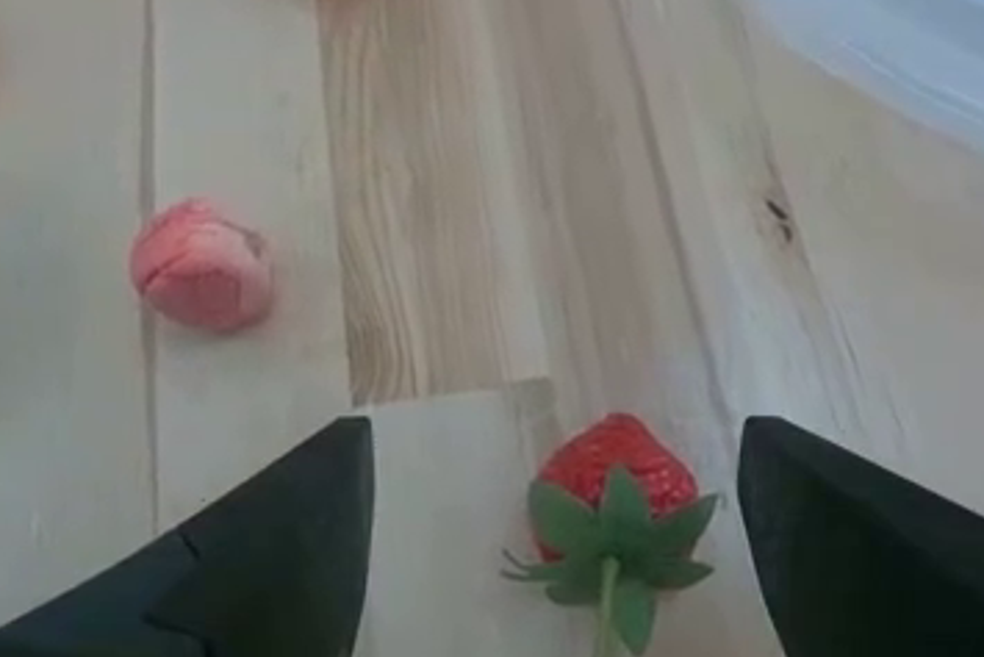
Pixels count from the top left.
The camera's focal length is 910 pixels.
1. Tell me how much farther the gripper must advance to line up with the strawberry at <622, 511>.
4.1 centimeters
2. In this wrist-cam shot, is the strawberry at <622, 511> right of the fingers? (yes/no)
Yes
